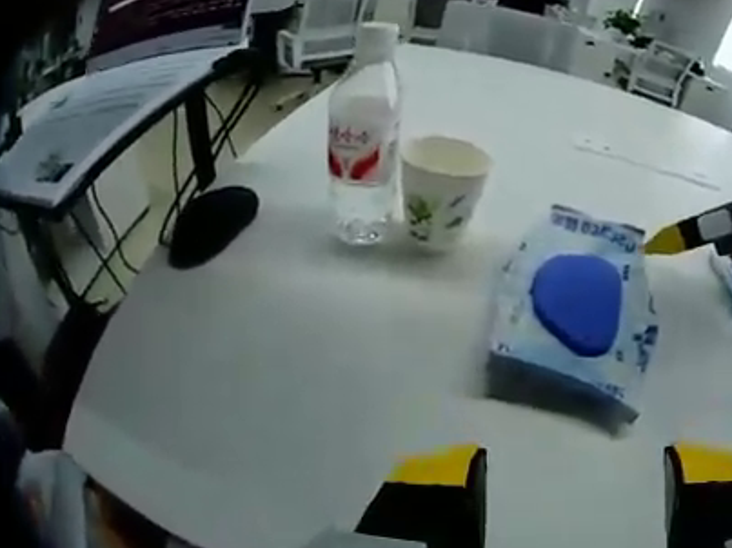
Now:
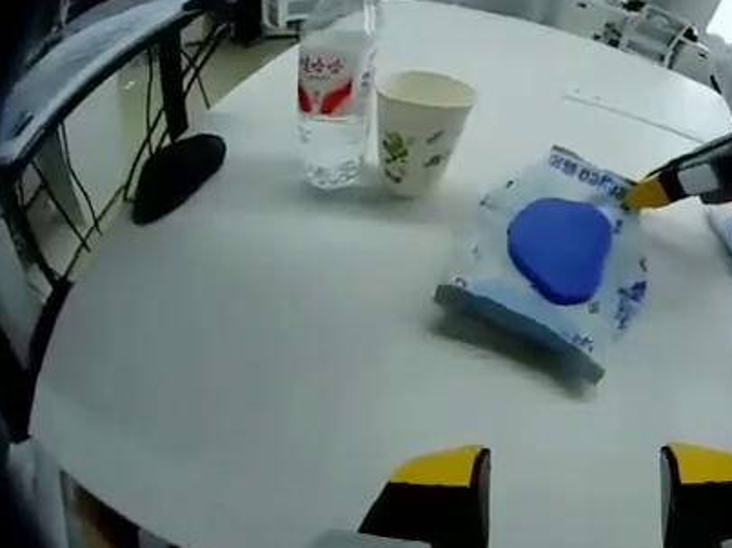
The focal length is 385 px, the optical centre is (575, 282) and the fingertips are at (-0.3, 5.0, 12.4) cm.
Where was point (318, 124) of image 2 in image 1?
[348, 187]
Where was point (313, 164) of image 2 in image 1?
[343, 220]
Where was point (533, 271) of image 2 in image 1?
[558, 327]
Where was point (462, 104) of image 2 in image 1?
[480, 172]
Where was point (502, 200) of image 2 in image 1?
[521, 263]
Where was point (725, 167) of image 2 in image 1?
out of view
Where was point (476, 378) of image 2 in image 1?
[504, 422]
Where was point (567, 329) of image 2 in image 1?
[599, 379]
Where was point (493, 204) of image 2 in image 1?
[514, 268]
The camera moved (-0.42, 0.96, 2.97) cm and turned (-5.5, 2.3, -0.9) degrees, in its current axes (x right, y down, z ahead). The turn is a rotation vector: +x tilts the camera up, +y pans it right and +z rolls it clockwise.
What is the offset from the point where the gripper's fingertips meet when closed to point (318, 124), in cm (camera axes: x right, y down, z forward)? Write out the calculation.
Match in image 1: (348, 187)
Lens distortion: too large to triangulate
Depth ≈ 19.6 cm
Right of the camera ≈ -17.0 cm
Down from the camera ≈ -10.4 cm
From the fingertips = (right, down, depth) - fingertips = (-17.0, -10.4, 19.6) - (-0.3, 5.0, 12.4) = (-16.7, -15.4, 7.2) cm
Between the fingers? no
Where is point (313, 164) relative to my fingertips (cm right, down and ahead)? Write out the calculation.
Match in image 1: (343, 220)
Lens distortion: too large to triangulate
Depth ≈ 22.1 cm
Right of the camera ≈ -19.0 cm
Down from the camera ≈ -8.6 cm
From the fingertips = (right, down, depth) - fingertips = (-19.0, -8.6, 22.1) - (-0.3, 5.0, 12.4) = (-18.7, -13.6, 9.7) cm
Between the fingers? no
